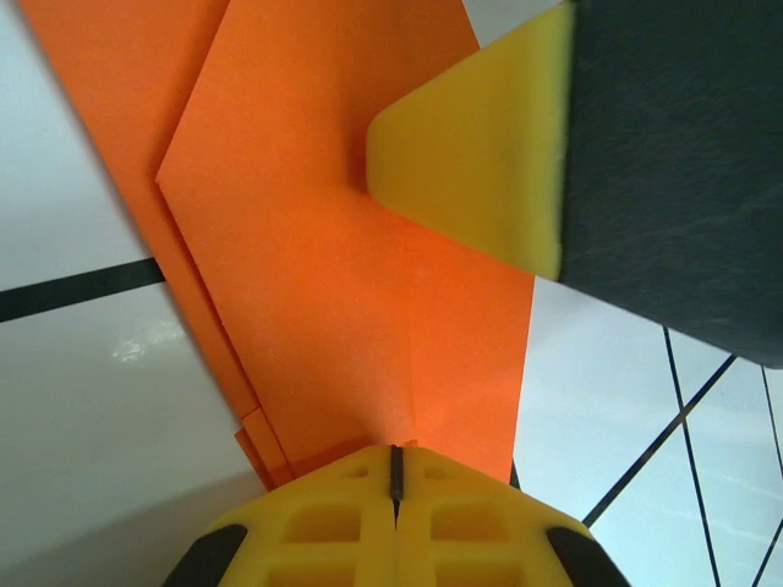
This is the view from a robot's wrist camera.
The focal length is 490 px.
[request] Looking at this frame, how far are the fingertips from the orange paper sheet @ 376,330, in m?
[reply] 0.028
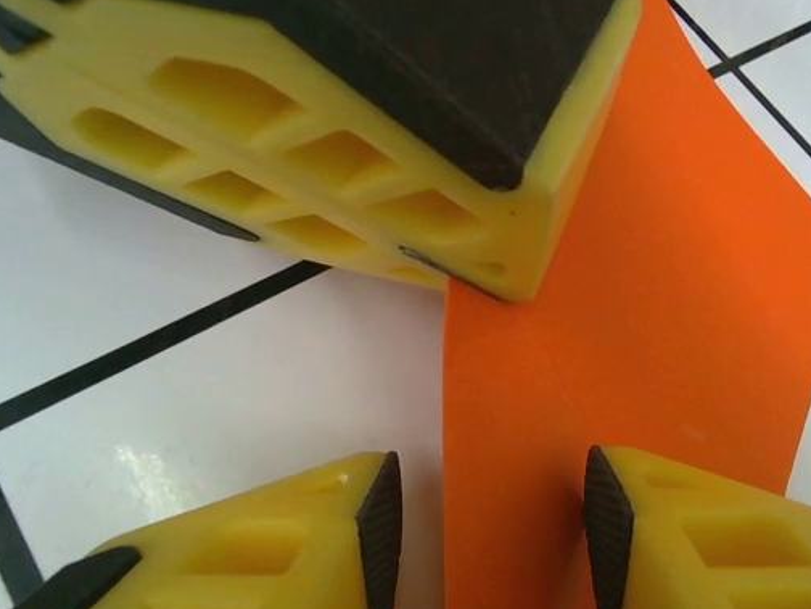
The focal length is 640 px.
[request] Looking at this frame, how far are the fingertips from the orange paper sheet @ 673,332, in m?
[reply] 0.052
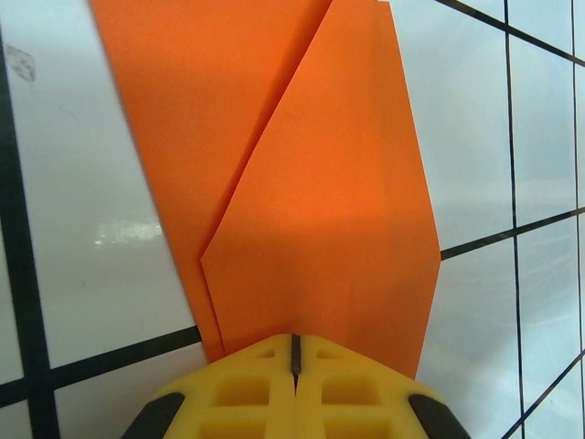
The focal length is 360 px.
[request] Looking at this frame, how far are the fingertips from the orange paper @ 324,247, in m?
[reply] 0.030
